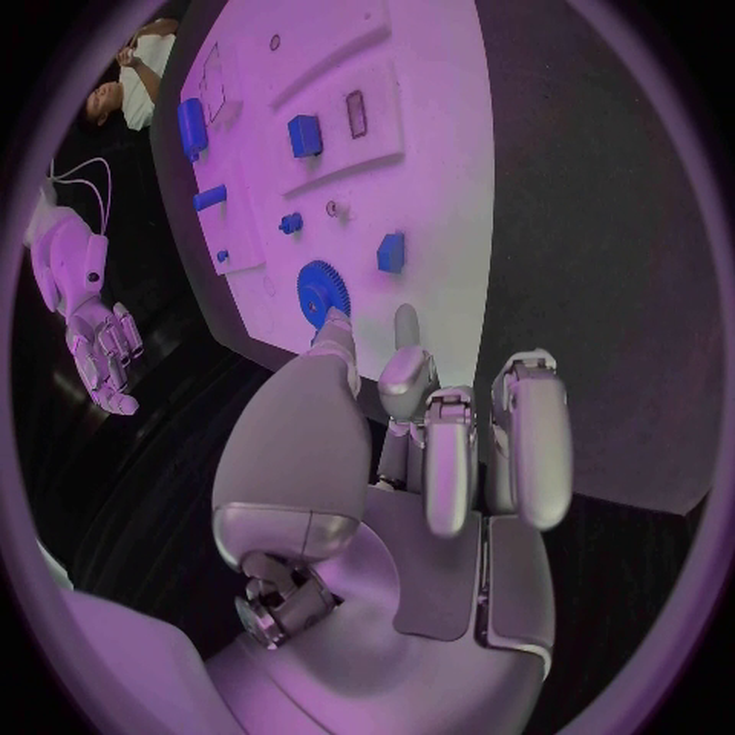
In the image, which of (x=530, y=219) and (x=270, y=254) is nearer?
(x=530, y=219)

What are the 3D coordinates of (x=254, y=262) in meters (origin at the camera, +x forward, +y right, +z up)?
(0.211, -0.136, 0.099)

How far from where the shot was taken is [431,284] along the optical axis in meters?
0.138

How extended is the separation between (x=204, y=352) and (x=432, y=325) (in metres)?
1.232

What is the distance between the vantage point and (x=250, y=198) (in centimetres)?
17.6

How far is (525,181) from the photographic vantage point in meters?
0.077

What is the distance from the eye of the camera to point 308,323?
233 millimetres

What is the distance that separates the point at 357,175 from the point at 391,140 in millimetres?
35

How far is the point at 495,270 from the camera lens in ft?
0.363

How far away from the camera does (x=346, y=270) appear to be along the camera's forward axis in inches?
6.64

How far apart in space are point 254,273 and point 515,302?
0.942ft

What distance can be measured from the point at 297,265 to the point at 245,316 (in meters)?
0.194

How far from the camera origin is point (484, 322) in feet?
0.428

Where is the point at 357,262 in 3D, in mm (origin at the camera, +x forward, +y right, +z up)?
(160, -11, 68)

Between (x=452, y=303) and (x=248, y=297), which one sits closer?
(x=452, y=303)

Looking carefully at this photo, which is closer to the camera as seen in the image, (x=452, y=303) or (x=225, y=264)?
(x=452, y=303)

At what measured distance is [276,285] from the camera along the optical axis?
0.758ft

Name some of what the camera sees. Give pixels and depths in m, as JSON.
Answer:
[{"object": "gear", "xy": [322, 290], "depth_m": 0.173}]
